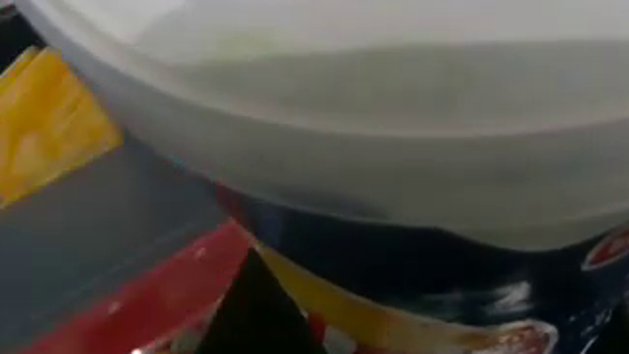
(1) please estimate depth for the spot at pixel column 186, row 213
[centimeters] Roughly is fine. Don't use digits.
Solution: Thirty-seven centimetres.
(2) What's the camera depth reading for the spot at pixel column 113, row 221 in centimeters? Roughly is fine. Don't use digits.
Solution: Thirty-seven centimetres.
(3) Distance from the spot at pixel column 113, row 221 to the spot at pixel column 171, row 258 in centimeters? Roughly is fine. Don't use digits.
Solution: Four centimetres.
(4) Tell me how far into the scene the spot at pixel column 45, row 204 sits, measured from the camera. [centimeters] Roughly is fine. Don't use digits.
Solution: Thirty-eight centimetres.
